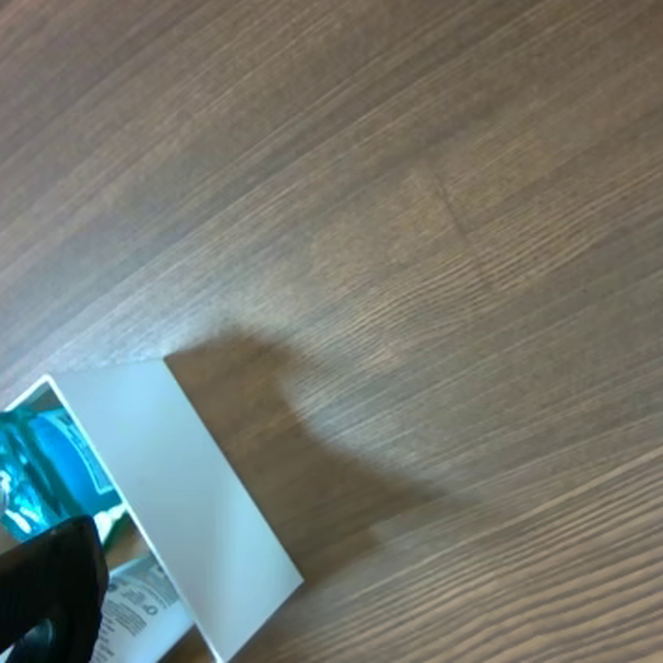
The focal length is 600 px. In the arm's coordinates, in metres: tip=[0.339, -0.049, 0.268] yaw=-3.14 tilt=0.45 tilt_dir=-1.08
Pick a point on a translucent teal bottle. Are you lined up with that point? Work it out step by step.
Translucent teal bottle: at (28, 483)
Where the gripper would land: (514, 370)
Error right in the picture ~ -0.234 m
Error up in the picture ~ -0.053 m
Picture right, in the arm's axes = (cos(yaw), sin(yaw)) = (cos(-3.14), sin(-3.14)) = (-1.000, -0.002)
Picture up, in the arm's axes = (-sin(yaw), cos(yaw)) = (0.002, -1.000)
Move = error right * picture right + error up * picture up = -0.234 * (-1.000, -0.002) + (-0.053) * (0.002, -1.000) = (0.234, 0.053) m
Target = tip + move = (0.339, -0.049) + (0.234, 0.053) = (0.573, 0.004) m
Distance to move = sqrt(0.234**2 + 0.053**2) = 0.240 m
Lined up (within 0.02 m)? 0.240 >= 0.02, so no
